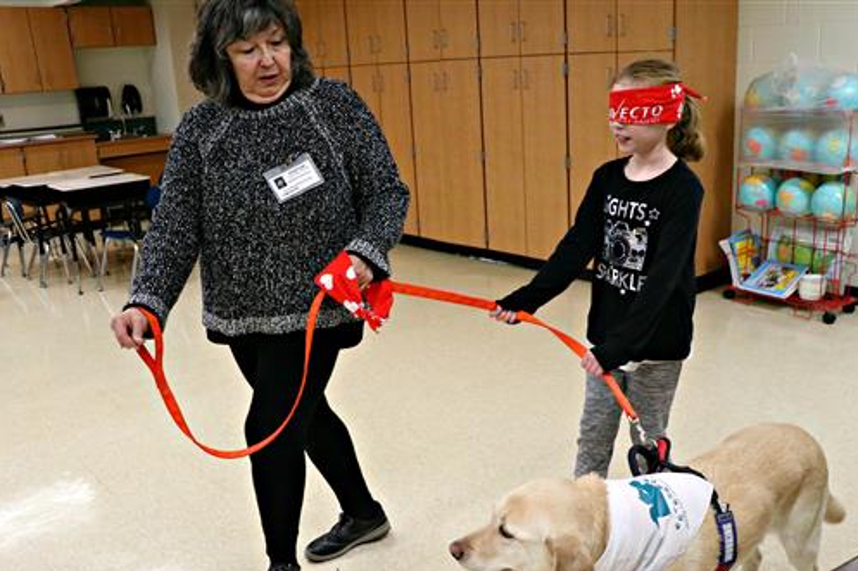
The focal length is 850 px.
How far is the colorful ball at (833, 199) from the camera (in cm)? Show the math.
Edges: (810, 201), (857, 201)
Actual span: about 25.3 cm
Span in the image = 857 - 810 = 47 px
Depth = focal length * actual span / span in the image = 850 * 25.3 / 47 = 457.6 cm
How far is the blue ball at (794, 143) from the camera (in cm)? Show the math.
Edges: (778, 145), (814, 145)
Actual span: about 20.1 cm
Span in the image = 814 - 778 = 36 px
Depth = focal length * actual span / span in the image = 850 * 20.1 / 36 = 474.6 cm
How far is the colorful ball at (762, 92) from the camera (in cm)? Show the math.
Edges: (744, 96), (779, 95)
Actual span: about 20.1 cm
Span in the image = sqrt((779 - 744)^2 + (96 - 95)^2) = 35 px
Depth = focal length * actual span / span in the image = 850 * 20.1 / 35 = 488.1 cm
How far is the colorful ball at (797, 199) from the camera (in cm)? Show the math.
Edges: (797, 177), (797, 217)
Actual span: about 22.3 cm
Span in the image = 217 - 177 = 40 px
Depth = focal length * actual span / span in the image = 850 * 22.3 / 40 = 473.9 cm
